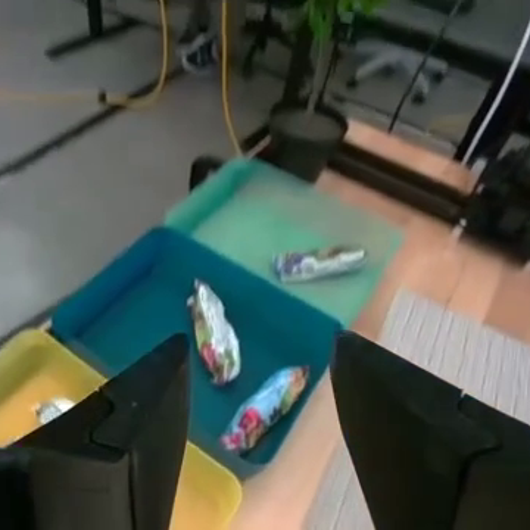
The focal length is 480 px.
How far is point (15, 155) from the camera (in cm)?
216.4
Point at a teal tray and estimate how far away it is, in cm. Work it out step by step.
Position in the image: (265, 221)
Edges: (205, 183), (379, 282)
Size in the image = sqrt((379 - 205)^2 + (282 - 183)^2) = 200 px
Physical size: about 26.4 cm
Depth = focal length * physical size / size in the image = 480 * 26.4 / 200 = 63.4 cm
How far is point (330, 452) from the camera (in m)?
0.476
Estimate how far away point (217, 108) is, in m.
2.612
